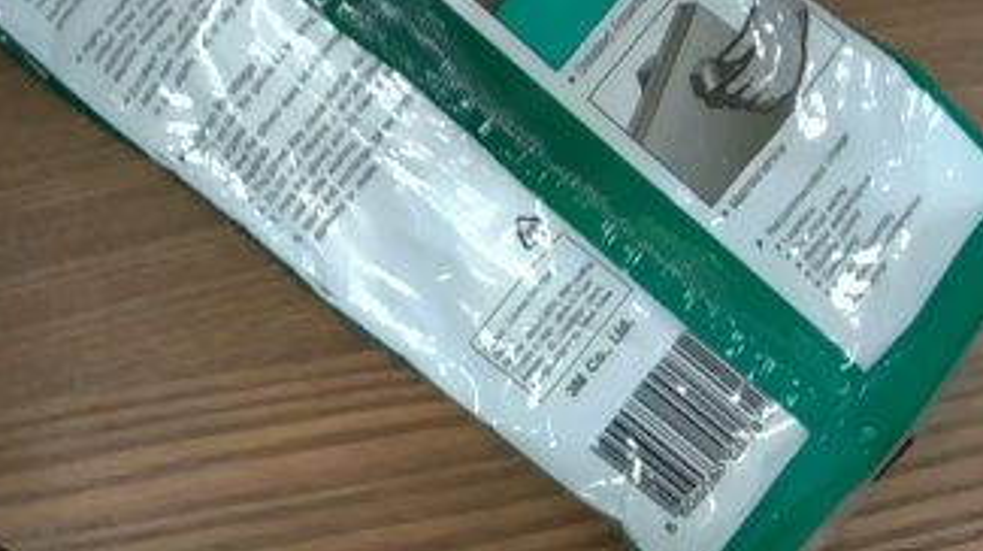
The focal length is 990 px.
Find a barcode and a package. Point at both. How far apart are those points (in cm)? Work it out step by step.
Barcode: pixel (682, 428), depth ≈ 23.1 cm
Package: pixel (657, 213), depth ≈ 22.5 cm
Gap in the image plane ≈ 5.1 cm
Depth gap = 23.1 - 22.5 = 0.6 cm
Distance = sqrt(gap in the image plane^2 + depth gap^2) = sqrt(5.1^2 + 0.6^2) = 5.1 cm
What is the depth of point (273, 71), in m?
0.218
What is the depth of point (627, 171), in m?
0.223
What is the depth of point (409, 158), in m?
0.219
